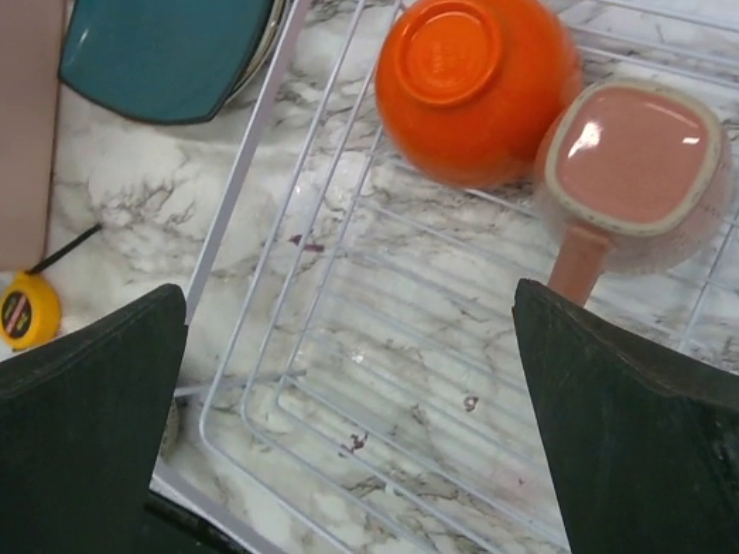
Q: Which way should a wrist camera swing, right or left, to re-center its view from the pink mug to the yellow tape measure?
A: left
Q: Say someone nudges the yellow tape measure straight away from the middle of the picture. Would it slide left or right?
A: left
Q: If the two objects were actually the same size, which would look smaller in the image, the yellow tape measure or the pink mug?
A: the yellow tape measure
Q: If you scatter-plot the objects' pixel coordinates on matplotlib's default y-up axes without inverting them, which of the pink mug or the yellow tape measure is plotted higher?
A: the yellow tape measure
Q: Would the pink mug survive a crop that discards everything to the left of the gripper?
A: yes
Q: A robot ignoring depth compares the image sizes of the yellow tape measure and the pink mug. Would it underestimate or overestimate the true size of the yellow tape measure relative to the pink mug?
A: underestimate
